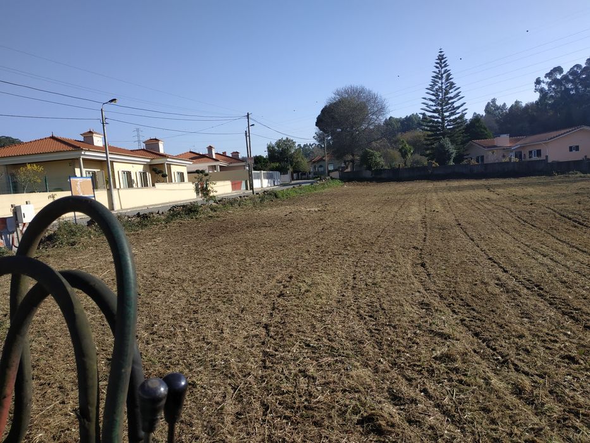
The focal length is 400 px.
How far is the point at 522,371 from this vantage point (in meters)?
3.23

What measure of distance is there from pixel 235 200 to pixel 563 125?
217 ft

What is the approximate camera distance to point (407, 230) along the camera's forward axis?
10.8 meters

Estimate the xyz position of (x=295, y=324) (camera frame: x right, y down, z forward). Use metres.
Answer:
(0.01, 1.16, 4.43)

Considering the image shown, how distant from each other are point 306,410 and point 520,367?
185cm

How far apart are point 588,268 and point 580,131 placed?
45354 millimetres

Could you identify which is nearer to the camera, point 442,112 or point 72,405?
point 72,405

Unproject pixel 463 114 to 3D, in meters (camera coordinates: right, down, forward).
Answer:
(21.68, -13.81, 51.00)

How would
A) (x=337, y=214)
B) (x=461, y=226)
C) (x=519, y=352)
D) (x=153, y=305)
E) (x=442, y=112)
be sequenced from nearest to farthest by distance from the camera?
(x=519, y=352) < (x=153, y=305) < (x=461, y=226) < (x=337, y=214) < (x=442, y=112)

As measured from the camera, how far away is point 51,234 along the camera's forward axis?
11.7 m

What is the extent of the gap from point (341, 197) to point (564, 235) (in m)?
16.8

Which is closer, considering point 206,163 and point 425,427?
point 425,427

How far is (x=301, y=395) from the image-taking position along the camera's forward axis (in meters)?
3.06

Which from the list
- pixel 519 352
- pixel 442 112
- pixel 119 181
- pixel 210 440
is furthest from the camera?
pixel 442 112

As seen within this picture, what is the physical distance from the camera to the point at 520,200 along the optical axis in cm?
1638

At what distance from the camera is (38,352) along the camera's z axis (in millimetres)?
3994

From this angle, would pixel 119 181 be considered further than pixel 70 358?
Yes

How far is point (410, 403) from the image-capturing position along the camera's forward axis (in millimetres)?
2895

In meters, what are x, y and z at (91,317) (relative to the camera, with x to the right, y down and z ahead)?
(-2.53, 1.19, 4.92)

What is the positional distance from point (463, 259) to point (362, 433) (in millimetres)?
5148

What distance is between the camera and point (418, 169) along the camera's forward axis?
45781mm

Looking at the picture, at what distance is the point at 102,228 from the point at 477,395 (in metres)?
2.90

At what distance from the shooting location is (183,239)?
1100 cm
